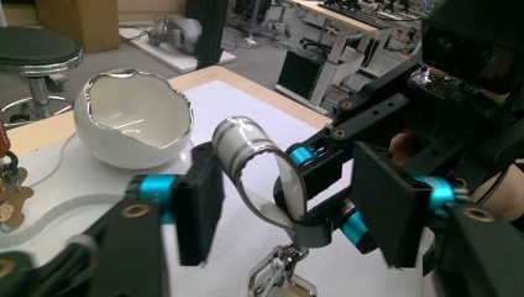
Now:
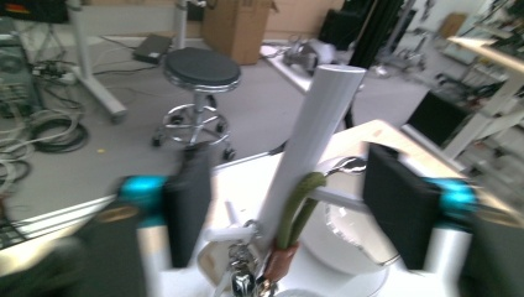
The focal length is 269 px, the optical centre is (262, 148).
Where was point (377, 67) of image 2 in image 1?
[248, 38]
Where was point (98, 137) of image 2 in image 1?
out of view
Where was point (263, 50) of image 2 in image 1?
[124, 32]
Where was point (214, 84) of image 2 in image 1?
[46, 63]
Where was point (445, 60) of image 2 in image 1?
[308, 27]
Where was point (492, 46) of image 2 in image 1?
[324, 5]
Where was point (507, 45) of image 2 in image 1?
[335, 3]
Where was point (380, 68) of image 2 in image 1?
[250, 39]
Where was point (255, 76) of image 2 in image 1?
[120, 60]
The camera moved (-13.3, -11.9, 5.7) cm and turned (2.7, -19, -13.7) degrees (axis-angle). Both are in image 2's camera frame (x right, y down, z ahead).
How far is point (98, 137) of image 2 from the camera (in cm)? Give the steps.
Same point in image 1: out of view, so can't triangulate
Depth by eye ≈ 125.3 cm
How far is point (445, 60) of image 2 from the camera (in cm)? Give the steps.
Same point in image 1: (308, 27)
Lens distortion: small
With the camera's turn undone = (308, 27) rotated by (-2.7, 19, 13.7) degrees = (437, 53)
Parallax in x = 437 − 445 = -8 px, too small to triangulate
Depth by eye ≈ 380.2 cm
